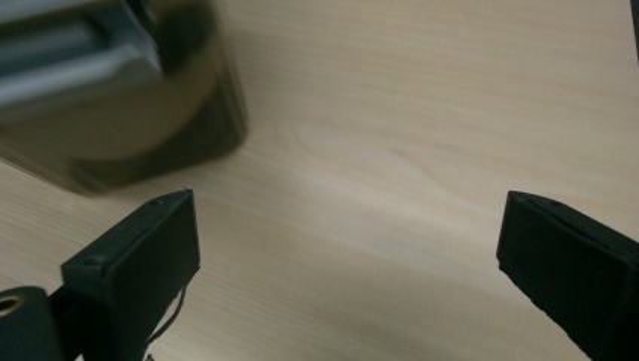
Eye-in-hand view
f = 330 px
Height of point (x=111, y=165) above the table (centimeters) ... 2.7
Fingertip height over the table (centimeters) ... 7.5
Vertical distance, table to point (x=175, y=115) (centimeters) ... 5.2
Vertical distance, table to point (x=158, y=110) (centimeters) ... 6.0
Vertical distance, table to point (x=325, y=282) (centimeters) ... 0.0
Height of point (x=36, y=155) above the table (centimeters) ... 5.3
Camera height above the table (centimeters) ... 17.6
